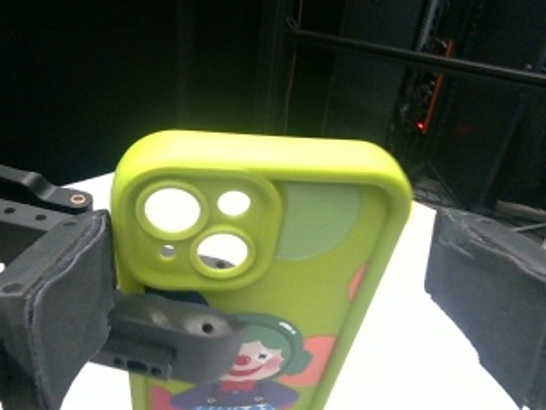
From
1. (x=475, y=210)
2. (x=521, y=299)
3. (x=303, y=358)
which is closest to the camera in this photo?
(x=521, y=299)

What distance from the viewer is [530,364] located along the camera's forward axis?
0.070 meters

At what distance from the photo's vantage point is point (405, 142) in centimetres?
191.8

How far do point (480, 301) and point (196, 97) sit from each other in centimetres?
113.8

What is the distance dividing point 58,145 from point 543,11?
1.473 meters

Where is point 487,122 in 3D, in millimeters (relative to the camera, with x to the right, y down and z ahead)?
(829, -320, 1586)

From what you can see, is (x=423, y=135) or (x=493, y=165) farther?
(x=423, y=135)

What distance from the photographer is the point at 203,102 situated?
1168mm

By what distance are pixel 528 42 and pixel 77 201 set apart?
5.198 ft

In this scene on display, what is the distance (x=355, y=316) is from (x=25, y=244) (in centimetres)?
10.6

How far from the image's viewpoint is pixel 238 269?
105 millimetres

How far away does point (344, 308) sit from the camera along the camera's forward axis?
120 mm

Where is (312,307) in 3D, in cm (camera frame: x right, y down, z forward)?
(1.2, 3.1, 11.8)

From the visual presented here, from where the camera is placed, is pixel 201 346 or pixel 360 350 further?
pixel 360 350

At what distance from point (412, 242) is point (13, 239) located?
397mm

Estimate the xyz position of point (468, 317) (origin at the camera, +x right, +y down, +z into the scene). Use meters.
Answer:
(0.041, 0.024, 0.086)

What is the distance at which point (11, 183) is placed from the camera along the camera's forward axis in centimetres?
12.6

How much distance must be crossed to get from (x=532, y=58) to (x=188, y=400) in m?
1.545

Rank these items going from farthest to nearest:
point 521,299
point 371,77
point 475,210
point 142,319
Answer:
1. point 475,210
2. point 371,77
3. point 142,319
4. point 521,299

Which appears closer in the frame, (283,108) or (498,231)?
(498,231)

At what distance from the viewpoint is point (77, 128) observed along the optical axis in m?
0.863

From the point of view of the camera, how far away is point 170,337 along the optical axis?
9.6 cm

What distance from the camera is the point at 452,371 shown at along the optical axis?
29.6 cm
